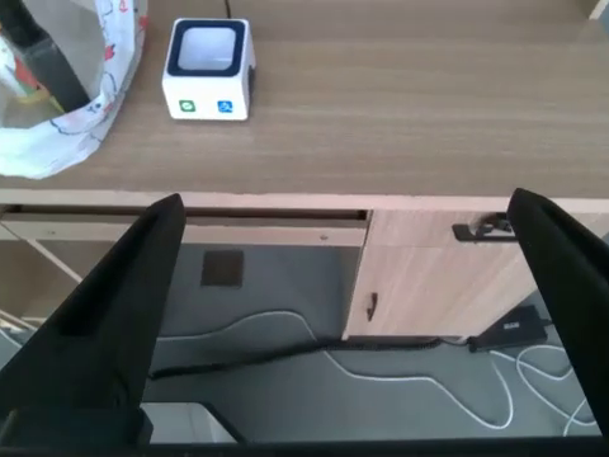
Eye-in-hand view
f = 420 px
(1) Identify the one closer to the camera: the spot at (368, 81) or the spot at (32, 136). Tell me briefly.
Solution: Looks like the spot at (32, 136).
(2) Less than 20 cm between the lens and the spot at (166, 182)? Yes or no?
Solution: no
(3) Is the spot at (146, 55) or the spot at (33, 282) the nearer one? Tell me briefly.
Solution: Looks like the spot at (146, 55).
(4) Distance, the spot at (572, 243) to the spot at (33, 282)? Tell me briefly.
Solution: Roughly 118.0 cm in a straight line.
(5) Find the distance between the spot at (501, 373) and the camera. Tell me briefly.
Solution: 110.8 cm.
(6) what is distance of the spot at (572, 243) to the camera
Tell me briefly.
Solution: About 9.4 cm.
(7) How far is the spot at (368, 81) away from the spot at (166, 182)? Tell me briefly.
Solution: ~28.7 cm
